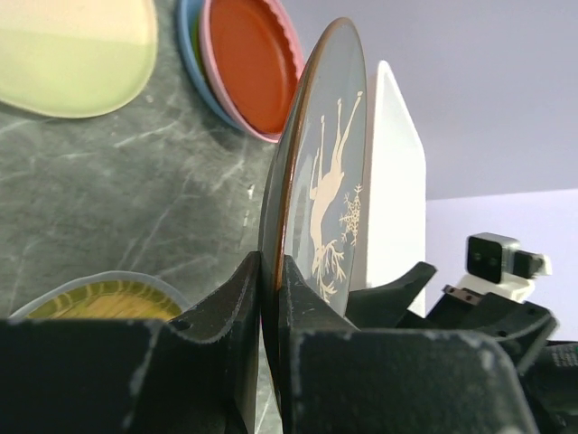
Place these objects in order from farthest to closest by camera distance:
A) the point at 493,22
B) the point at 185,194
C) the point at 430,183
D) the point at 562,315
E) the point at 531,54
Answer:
the point at 430,183
the point at 562,315
the point at 531,54
the point at 493,22
the point at 185,194

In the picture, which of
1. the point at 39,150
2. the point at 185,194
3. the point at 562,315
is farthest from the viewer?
the point at 562,315

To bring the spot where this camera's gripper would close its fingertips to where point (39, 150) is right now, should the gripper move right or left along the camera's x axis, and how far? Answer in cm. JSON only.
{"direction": "left", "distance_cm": 18.0}

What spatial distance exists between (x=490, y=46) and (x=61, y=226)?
2.054 feet

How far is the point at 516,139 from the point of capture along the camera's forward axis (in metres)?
0.728

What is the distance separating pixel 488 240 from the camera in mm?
328

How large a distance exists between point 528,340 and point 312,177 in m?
0.209

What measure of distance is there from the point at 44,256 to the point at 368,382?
0.296 m

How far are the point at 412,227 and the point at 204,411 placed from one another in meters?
0.623

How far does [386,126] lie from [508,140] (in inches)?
13.46

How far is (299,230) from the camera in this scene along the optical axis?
19.1 centimetres

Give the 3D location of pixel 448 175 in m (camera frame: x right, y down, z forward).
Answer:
(0.410, -0.111, 0.897)

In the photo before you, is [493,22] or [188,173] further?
[493,22]

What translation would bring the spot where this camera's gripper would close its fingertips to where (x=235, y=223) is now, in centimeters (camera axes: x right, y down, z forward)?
(-6.0, -1.2, 29.9)

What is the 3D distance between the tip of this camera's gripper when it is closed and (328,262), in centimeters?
9.1

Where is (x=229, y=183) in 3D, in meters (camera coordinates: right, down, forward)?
(-0.072, -0.044, 0.443)

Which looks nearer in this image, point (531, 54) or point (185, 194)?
point (185, 194)

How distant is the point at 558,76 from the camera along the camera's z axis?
0.572 meters

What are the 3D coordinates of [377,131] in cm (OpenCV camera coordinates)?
(10.6, -10.4, 42.0)

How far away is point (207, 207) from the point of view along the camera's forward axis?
1.337ft

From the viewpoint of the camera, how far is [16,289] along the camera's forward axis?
9.58 inches

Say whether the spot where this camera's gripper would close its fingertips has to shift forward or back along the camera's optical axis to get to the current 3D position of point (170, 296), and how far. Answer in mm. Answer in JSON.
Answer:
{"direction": "forward", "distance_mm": 142}

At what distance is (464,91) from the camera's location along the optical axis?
63.9 centimetres

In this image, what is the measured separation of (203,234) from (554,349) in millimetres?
355

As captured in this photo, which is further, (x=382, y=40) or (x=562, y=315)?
(x=562, y=315)

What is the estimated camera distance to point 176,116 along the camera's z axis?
0.376 metres

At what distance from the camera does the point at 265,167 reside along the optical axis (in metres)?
0.516
